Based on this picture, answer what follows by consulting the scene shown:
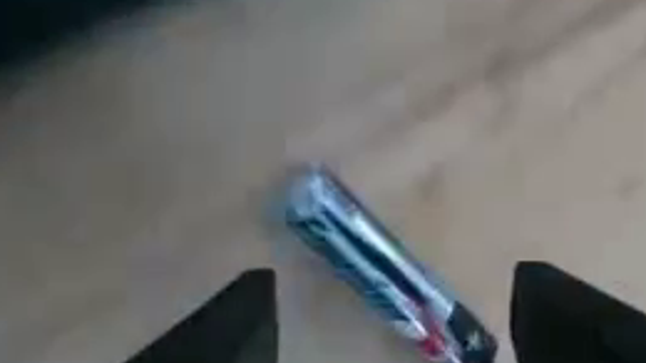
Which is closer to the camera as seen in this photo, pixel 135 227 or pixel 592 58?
pixel 135 227

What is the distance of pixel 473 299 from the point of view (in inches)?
4.92

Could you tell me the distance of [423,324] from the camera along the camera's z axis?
0.12 m

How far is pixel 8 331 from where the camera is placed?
0.10 m

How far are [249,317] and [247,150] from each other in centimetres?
2.6

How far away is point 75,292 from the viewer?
9.8cm

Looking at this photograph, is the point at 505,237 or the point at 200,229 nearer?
the point at 200,229

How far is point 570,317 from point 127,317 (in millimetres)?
53

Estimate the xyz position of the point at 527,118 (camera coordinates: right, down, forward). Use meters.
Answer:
(0.032, -0.010, 0.126)

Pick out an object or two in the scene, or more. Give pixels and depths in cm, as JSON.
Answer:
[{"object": "single battery", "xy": [386, 309], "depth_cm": 11.6}]

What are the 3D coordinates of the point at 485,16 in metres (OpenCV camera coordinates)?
(0.024, -0.024, 0.120)

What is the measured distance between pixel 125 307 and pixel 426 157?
4.7 cm

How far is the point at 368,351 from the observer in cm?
11.8

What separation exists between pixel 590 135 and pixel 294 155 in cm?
5.2

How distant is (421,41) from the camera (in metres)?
0.12

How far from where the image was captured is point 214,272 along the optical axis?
0.11 meters

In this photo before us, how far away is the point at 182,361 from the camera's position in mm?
76
